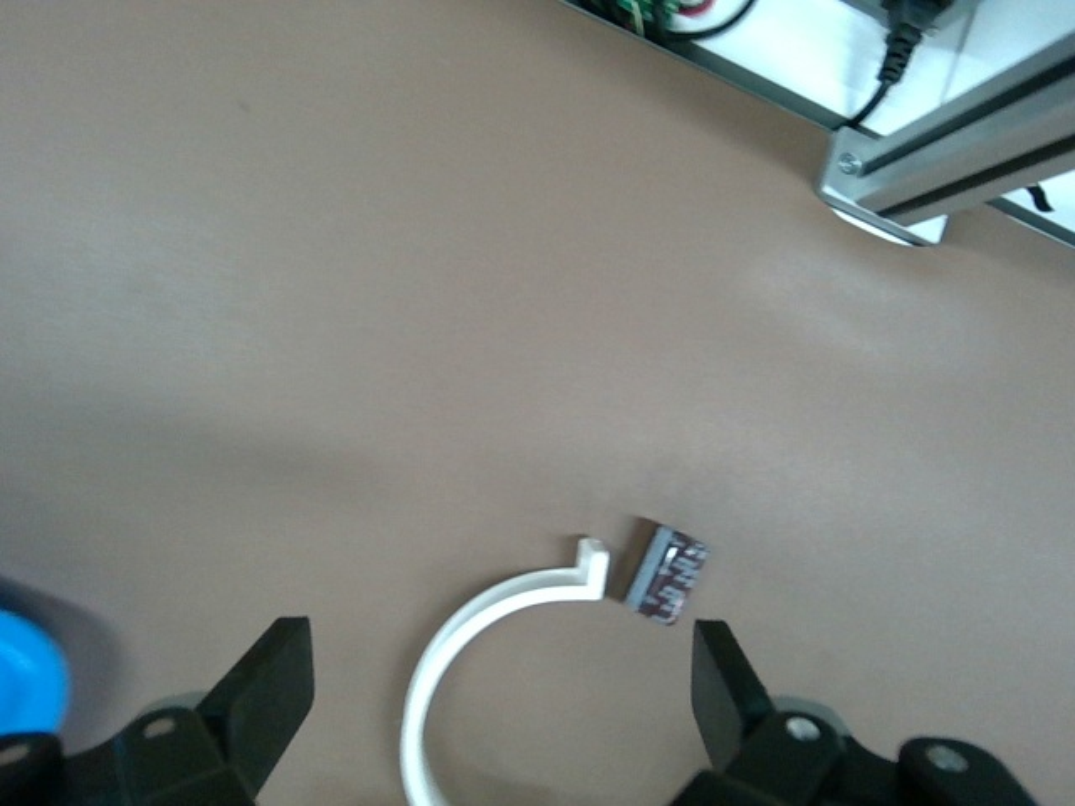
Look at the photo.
1. If I'm looking through this camera, how far away is the capacitor in mm? A rough figure will do.
It's 344 millimetres away.
2. Check whether the capacitor measures more than 20 millimetres from side to side. Yes or no?
Yes
3. What is the length of the capacitor at its widest or tallest, whichever is longer in mm? A rough figure will do.
around 49 millimetres
